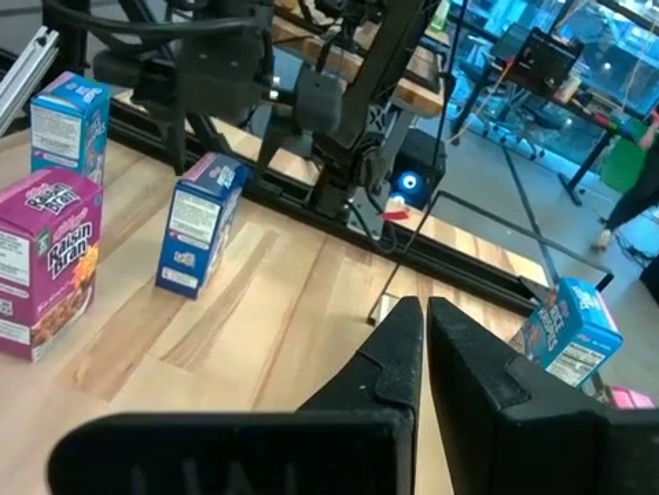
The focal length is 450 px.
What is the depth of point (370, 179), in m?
0.585
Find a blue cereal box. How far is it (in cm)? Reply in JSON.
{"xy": [207, 190], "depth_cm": 37.9}
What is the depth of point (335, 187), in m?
0.605
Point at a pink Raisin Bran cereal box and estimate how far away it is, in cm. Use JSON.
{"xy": [30, 228], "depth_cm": 26.8}
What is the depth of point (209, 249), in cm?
40.2
